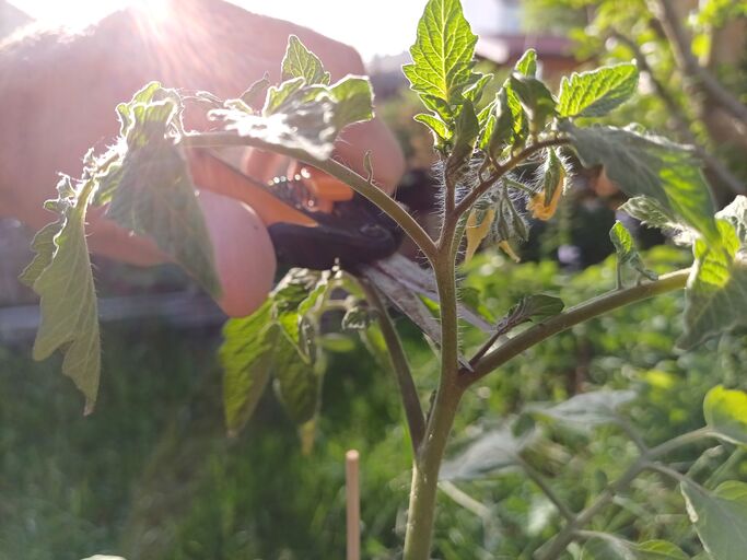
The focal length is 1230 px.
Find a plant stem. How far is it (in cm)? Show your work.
Position in the image: (440, 407)
Endpoints: (420, 558), (456, 217)
Size in the image = √((456 − 420)² + (558 − 217)²) = 343 px
Actual size ≈ 8.8 cm
Distance = focal length × actual size / size in the image = 1230 × 8.8 / 343 = 31.6 cm
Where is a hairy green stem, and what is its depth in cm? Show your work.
Position in the image: (333, 172)
Endpoints: (188, 135), (435, 248)
Size in the image = √((435 − 188)² + (248 − 135)²) = 272 px
Actual size ≈ 6.1 cm
Distance = focal length × actual size / size in the image = 1230 × 6.1 / 272 = 27.6 cm
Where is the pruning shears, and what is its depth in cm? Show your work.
Position in the image: (331, 233)
Endpoints: (194, 150), (489, 329)
Size in the image = √((489 − 194)² + (329 − 150)²) = 345 px
Actual size ≈ 11.1 cm
Distance = focal length × actual size / size in the image = 1230 × 11.1 / 345 = 39.6 cm
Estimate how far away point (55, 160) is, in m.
0.48
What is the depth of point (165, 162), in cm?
24.7
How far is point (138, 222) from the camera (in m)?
0.24
